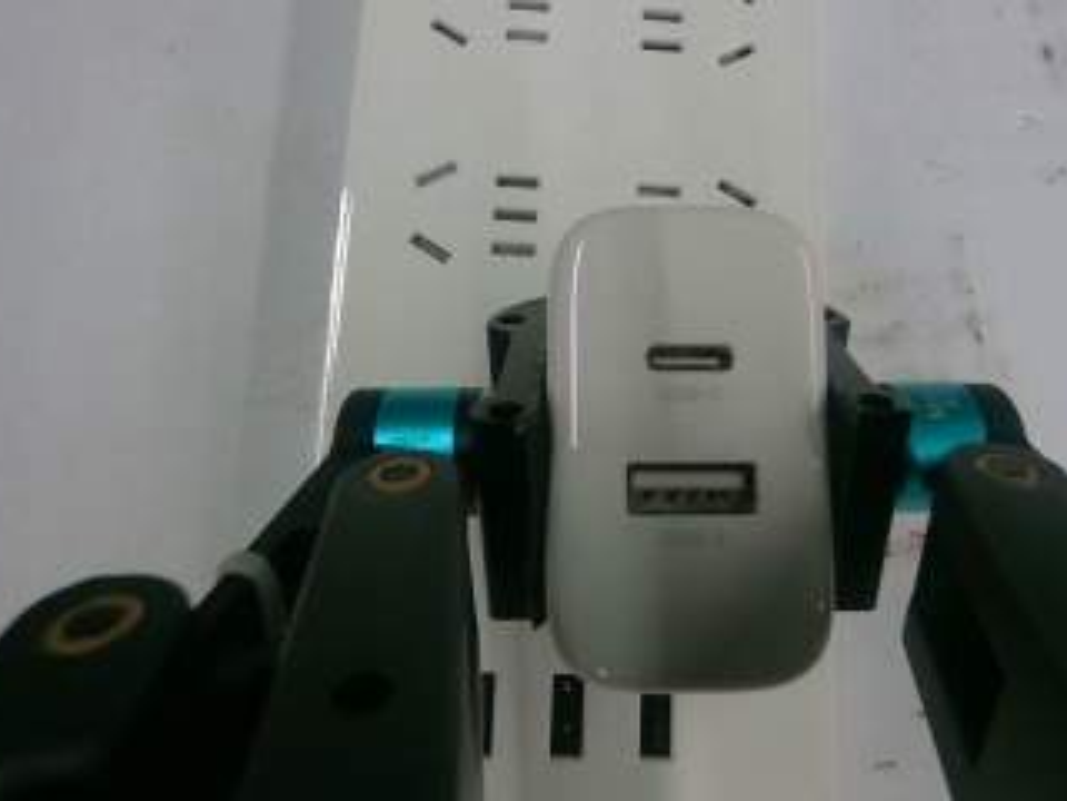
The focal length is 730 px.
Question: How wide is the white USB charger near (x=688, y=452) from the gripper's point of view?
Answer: Maybe 33 millimeters.

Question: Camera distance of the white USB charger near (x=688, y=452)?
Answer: Maybe 86 millimeters.

